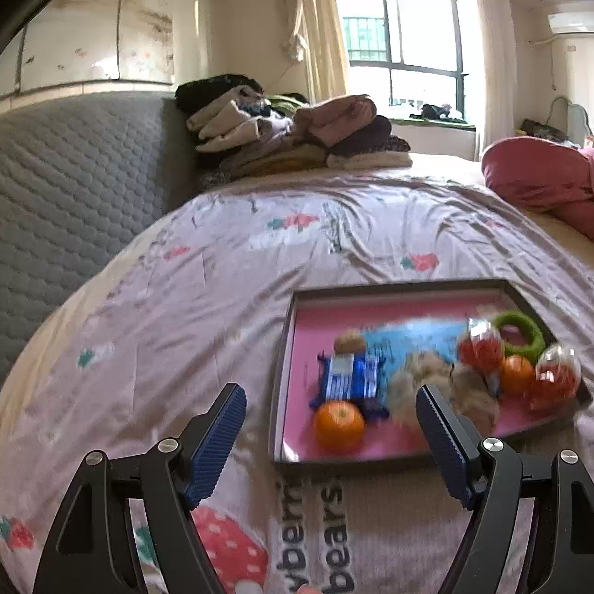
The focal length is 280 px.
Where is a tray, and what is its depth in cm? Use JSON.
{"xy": [319, 314], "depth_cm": 35.8}
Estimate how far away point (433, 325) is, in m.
0.328
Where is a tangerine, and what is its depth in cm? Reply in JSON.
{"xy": [339, 423], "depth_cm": 20.3}
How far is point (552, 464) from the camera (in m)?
0.059
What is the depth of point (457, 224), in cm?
55.4
